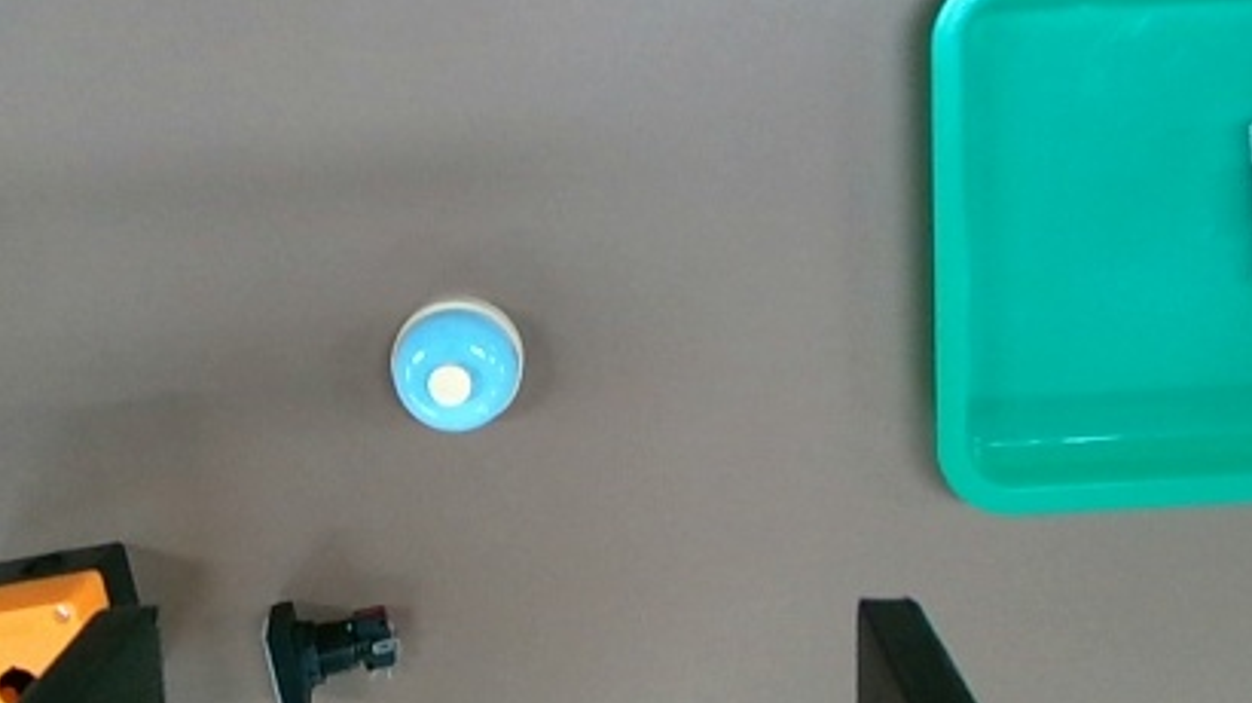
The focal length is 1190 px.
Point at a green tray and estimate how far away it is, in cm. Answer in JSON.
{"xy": [1125, 359], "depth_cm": 58.2}
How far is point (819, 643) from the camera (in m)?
0.609
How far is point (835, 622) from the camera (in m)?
0.607
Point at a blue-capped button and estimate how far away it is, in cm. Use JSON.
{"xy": [462, 356], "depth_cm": 54.9}
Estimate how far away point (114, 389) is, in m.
0.589
